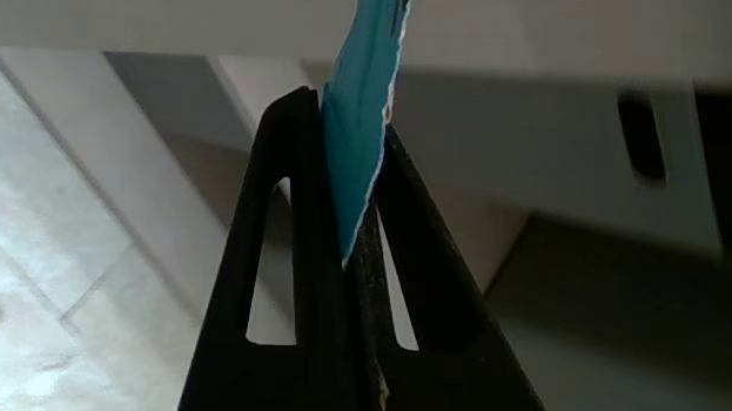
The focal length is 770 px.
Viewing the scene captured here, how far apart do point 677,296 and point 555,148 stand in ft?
1.041

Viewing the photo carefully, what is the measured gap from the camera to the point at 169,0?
0.490m

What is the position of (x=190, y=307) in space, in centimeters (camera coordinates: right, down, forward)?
(-25.7, 14.7, 110.4)

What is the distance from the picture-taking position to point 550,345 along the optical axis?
862 mm

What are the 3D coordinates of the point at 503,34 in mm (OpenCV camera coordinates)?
(63, -81, 366)

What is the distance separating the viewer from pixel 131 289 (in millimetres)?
1054

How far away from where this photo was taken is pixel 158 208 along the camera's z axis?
103.1 centimetres

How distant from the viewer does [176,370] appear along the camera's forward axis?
3.708 feet

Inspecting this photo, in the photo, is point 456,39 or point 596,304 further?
point 596,304

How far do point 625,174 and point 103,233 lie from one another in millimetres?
696

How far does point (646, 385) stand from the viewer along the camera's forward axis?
2.637ft

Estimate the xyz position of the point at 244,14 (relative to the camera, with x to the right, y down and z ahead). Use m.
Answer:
(-0.075, -0.118, 0.461)

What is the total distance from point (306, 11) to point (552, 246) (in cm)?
56.7

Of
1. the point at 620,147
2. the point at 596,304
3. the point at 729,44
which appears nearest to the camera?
the point at 729,44

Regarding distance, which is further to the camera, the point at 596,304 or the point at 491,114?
the point at 596,304

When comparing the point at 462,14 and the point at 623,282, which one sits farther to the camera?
the point at 623,282

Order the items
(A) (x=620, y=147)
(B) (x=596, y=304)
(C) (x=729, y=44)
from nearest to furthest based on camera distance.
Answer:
(C) (x=729, y=44)
(A) (x=620, y=147)
(B) (x=596, y=304)

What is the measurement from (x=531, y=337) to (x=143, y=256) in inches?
20.75

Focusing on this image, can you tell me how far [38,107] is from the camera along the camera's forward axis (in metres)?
0.874

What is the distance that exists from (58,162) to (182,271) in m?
0.245

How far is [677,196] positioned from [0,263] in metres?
0.748

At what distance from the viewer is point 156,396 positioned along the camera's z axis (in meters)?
1.110

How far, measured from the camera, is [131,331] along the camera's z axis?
1064 mm
